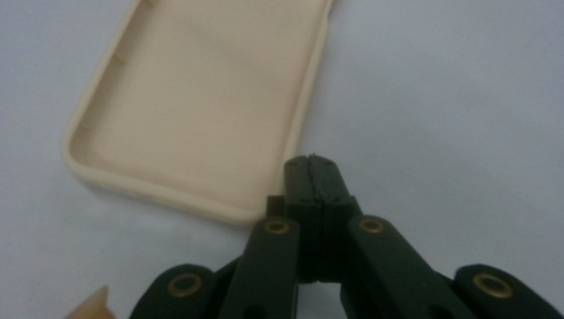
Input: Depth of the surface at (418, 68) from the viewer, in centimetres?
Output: 15.7 centimetres
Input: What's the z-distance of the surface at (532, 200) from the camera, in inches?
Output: 5.5 inches
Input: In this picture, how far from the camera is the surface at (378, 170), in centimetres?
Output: 13.8 centimetres
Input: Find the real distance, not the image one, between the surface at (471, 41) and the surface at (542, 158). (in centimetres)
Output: 7.4 centimetres
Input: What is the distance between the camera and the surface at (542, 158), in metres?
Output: 0.147 metres
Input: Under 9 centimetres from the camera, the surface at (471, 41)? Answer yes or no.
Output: No
